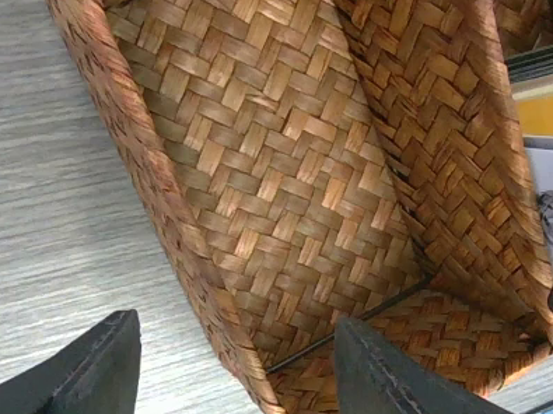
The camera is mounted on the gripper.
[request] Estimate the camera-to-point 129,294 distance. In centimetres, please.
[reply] 22.2 cm
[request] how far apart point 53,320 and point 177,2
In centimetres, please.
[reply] 12.1 cm
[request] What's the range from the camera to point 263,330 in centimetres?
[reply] 24.1 cm
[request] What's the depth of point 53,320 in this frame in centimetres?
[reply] 21.3 cm
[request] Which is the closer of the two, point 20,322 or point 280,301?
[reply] point 20,322
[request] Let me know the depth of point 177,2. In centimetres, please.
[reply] 21.1 cm
